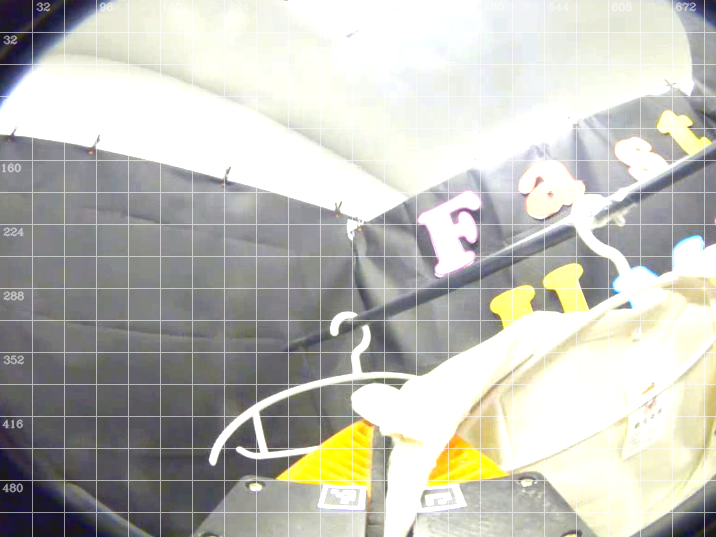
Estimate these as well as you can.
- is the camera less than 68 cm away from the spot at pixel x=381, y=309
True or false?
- true
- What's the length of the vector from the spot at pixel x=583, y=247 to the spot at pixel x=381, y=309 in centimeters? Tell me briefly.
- Just about 74.9 cm.
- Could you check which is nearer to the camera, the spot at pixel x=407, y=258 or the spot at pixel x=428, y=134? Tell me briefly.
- Going with the spot at pixel x=407, y=258.
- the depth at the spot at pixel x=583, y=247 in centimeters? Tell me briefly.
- 69.4 cm or so.
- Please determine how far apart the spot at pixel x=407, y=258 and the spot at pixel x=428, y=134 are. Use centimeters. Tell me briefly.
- Just about 161.2 cm.
